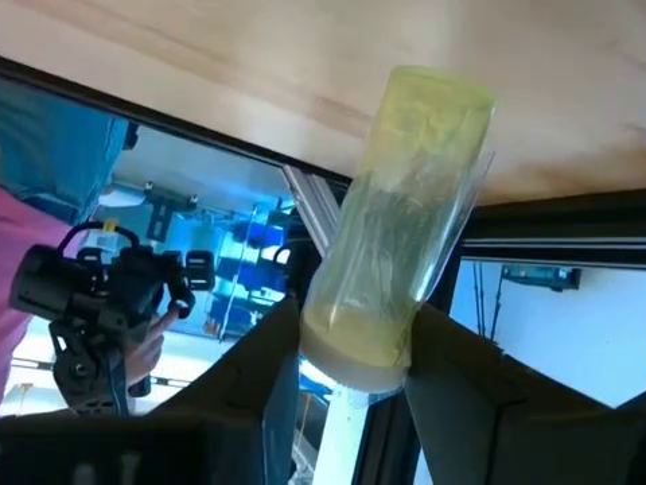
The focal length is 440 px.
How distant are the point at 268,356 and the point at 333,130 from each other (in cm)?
13.9

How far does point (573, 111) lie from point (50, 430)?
0.14m

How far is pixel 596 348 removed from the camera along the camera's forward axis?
2.09 m

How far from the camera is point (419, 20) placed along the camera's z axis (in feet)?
0.34

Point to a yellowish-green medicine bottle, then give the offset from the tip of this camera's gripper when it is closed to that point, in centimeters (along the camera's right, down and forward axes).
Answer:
(408, 231), offset (1.0, -2.0, -1.4)

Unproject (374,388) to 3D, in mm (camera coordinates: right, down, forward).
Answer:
(11, 31, 93)

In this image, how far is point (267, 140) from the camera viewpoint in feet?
0.76

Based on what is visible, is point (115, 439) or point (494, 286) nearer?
point (115, 439)

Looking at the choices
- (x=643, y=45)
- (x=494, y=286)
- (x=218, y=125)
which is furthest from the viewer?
(x=494, y=286)

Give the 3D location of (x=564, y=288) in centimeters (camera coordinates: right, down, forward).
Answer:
(125.0, 24.0, 228.1)

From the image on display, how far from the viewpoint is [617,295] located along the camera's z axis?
209.1 centimetres

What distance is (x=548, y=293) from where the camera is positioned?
235.0 centimetres

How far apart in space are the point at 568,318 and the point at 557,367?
0.25m

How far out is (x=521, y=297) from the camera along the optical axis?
8.061 ft

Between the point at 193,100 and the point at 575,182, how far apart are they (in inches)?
6.72

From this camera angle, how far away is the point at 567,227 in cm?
20.5

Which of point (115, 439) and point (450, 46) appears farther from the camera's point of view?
point (450, 46)

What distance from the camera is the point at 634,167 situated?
6.14 inches
